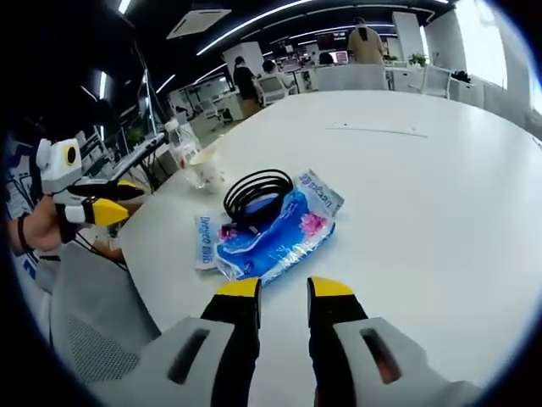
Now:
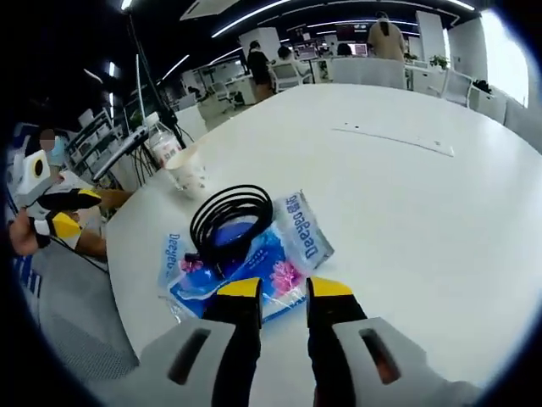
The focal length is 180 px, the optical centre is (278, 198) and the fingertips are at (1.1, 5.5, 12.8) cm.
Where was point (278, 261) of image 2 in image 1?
[304, 214]
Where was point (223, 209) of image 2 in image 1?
[248, 191]
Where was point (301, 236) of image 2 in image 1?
[318, 195]
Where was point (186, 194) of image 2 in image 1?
[207, 189]
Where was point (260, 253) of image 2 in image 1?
[291, 206]
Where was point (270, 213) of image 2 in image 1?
[290, 185]
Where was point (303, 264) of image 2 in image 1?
[324, 211]
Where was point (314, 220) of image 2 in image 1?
[325, 185]
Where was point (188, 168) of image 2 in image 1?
[211, 163]
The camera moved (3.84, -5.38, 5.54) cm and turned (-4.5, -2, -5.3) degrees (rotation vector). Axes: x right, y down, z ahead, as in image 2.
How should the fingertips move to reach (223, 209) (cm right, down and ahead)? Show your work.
Match in image 1: (248, 191)
Lens distortion: small
Without the rotation = (248, 191) rotated by (4.5, 2, 5.3) degrees = (256, 174)
Disparity in y = 174 − 209 = -35 px
Pixels from centre = 174 − 198 = -24 px
Depth = (focal length × move down − pixels from centre × move ahead) ÷ disparity = (180 × (-5.38) − (-24) × 5.54) ÷ (-35) = (-968.4 − (-132.96)) ÷ (-35) = -835.44 ÷ (-35) = 23.9 cm
Right of the camera ≈ -7.7 cm
Down from the camera ≈ 1.4 cm
Offset = (right, down, depth) − fingertips = (-7.7, 1.4, 23.9) − (1.1, 5.5, 12.8) = (-8.8, -4.1, 11.1) cm
Would the fingertips close on that exact spot? no
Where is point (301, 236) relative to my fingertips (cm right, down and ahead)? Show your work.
Match in image 1: (318, 195)
Lens distortion: small
Without the rotation = (318, 195) rotated by (4.5, 2, 5.3) degrees = (326, 185)
Disparity in y = 185 − 236 = -51 px
Pixels from centre = 185 − 198 = -13 px
Depth = (focal length × move down − pixels from centre × move ahead) ÷ disparity = (180 × (-5.38) − (-13) × 5.54) ÷ (-51) = (-968.4 − (-72.02)) ÷ (-51) = -896.38 ÷ (-51) = 17.6 cm
Right of the camera = (x − centre x) × depth ÷ focal length = (301 − 278) × 17.6 ÷ 180 = 2.2 cm
Down from the camera = (y − centre y) × depth ÷ focal length = (236 − 198) × 17.6 ÷ 180 = 3.7 cm
Offset = (right, down, depth) − fingertips = (2.2, 3.7, 17.6) − (1.1, 5.5, 12.8) = (1.1, -1.8, 4.8) cm
Would the fingertips close on that exact spot? no
